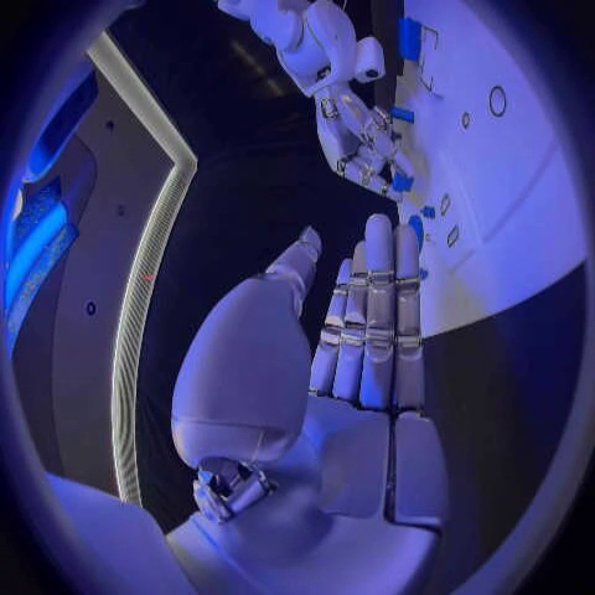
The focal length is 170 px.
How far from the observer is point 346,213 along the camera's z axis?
2.181 ft

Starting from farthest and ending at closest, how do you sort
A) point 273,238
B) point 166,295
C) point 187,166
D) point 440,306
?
point 187,166 → point 166,295 → point 273,238 → point 440,306

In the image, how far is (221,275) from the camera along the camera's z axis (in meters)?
0.871

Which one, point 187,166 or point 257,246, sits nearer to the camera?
point 257,246

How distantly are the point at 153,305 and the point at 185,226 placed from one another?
2.063ft

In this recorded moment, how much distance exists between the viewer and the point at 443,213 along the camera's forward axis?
0.161 metres

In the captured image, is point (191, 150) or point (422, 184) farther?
point (191, 150)

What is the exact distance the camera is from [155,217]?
1173 millimetres

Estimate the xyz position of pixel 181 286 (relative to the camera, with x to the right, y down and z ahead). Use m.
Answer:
(-0.830, -0.054, 1.013)

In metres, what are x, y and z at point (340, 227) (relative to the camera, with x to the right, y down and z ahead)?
(0.166, -0.228, 0.662)

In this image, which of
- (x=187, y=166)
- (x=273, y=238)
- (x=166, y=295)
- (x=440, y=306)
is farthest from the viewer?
(x=187, y=166)

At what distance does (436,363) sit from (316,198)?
2.349 ft

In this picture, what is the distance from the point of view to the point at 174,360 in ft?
2.976

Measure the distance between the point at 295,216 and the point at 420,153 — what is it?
61.4 centimetres

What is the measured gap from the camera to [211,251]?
95.4cm

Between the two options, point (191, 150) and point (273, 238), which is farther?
point (191, 150)

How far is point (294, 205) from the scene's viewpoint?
30.54 inches

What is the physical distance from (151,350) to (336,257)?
150.1 cm

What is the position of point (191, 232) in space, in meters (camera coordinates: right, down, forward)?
(-0.837, -0.397, 1.111)

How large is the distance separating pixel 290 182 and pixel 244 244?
359 mm

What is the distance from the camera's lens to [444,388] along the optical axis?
0.499 feet

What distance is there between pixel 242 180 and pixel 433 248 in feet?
3.723

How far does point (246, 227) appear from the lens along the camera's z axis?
2.866 ft
